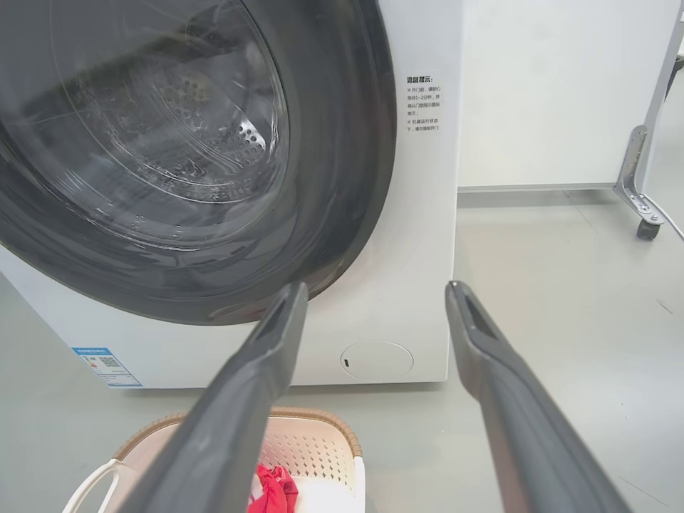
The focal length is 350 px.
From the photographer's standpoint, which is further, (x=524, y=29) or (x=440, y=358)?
(x=524, y=29)

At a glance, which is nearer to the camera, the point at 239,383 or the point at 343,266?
the point at 239,383

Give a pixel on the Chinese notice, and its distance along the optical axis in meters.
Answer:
[423,104], 0.330 meters

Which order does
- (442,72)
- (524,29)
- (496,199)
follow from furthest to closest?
(496,199), (524,29), (442,72)

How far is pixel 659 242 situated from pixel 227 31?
1067 millimetres

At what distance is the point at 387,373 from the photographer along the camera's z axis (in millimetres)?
564

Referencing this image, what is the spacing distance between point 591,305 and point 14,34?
0.958 meters

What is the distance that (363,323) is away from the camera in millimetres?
499

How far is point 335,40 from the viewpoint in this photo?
289 millimetres

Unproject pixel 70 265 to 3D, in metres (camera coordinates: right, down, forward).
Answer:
(-0.325, 0.012, 0.458)

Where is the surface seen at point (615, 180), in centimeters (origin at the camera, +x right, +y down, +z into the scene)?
(78.8, -22.4, 92.6)

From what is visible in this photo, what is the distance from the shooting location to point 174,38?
1.207 ft

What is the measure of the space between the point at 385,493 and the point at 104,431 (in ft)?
1.681

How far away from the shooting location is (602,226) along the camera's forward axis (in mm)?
926

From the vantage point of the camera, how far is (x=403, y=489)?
46.8cm

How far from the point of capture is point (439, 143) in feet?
1.140

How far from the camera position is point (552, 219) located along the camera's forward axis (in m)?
1.007

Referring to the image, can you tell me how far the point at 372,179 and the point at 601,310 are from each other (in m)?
0.653
